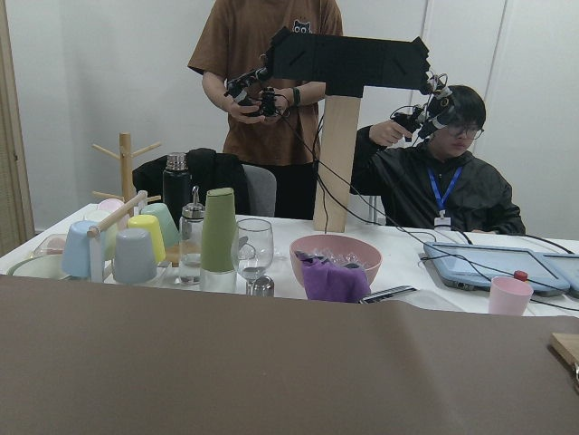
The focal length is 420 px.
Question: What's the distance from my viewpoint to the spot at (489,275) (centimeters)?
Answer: 99.4 centimeters.

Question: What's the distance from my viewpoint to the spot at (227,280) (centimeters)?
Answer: 79.4 centimeters.

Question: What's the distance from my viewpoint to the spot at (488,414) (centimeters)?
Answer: 47.0 centimeters.

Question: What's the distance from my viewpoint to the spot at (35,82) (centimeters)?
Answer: 236.0 centimeters.

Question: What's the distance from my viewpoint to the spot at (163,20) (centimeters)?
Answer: 229.6 centimeters.

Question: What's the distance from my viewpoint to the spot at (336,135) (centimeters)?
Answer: 118.5 centimeters.

